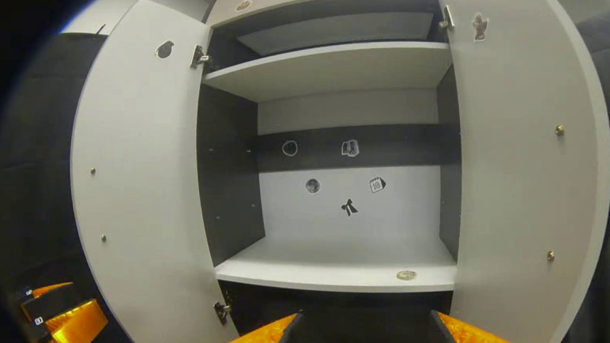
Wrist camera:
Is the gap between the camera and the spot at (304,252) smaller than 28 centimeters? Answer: No
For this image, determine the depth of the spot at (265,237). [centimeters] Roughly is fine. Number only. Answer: 72
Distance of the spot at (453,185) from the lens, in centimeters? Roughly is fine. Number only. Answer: 45
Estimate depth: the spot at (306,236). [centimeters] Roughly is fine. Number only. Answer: 69
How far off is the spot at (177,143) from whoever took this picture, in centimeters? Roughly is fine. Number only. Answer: 43
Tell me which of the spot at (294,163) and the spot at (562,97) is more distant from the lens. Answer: spot at (294,163)
